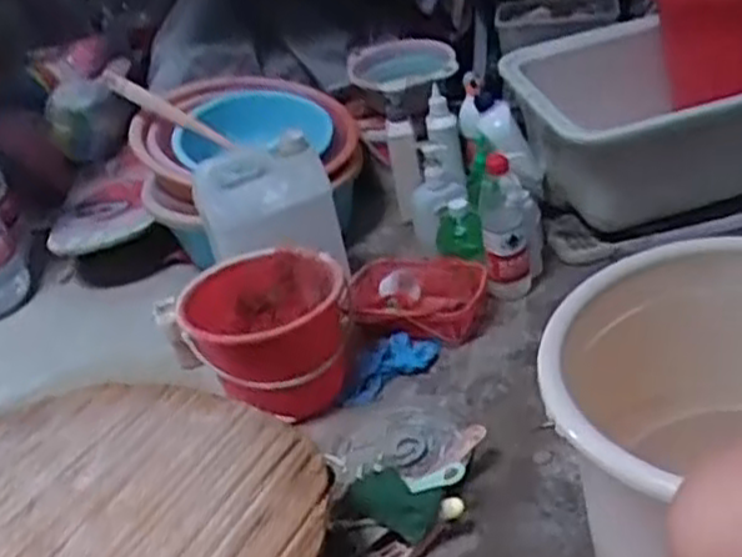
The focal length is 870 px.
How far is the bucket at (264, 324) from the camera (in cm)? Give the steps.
Opposite edges: (178, 328), (351, 329)
Physical size ≈ 22.4 cm
Apparent size = √((351 − 178)² + (329 − 328)²) = 173 px
Depth = focal length × physical size / apparent size = 870 × 22.4 / 173 = 112.6 cm
